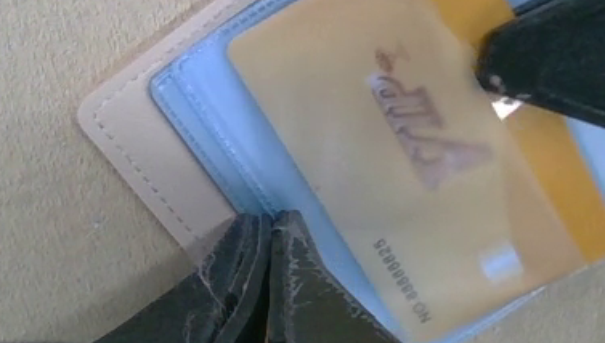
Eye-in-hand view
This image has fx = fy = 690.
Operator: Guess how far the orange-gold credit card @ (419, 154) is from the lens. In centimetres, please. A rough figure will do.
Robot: Estimated at 15 cm.
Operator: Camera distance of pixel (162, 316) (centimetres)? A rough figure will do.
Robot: Depth: 9 cm.
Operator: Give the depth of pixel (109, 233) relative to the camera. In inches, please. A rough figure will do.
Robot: The camera is 6 in from pixel (109, 233).
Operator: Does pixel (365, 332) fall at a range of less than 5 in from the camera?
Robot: Yes
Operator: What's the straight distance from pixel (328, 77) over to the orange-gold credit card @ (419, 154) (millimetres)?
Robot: It's about 26 mm.
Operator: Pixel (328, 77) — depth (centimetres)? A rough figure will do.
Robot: Around 14 cm.
